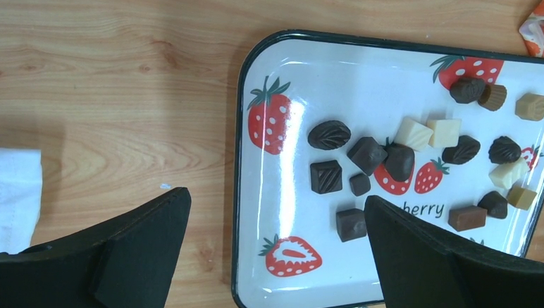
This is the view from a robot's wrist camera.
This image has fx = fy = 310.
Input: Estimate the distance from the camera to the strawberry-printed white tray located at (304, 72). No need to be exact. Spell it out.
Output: Twenty-five centimetres
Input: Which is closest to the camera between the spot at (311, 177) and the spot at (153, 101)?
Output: The spot at (153, 101)
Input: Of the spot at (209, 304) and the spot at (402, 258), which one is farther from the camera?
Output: The spot at (209, 304)
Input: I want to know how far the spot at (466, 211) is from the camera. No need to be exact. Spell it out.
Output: Thirty-two centimetres
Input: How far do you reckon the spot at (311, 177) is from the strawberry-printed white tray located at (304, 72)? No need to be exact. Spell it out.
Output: Nine centimetres
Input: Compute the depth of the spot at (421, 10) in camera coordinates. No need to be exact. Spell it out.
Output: Twenty-six centimetres
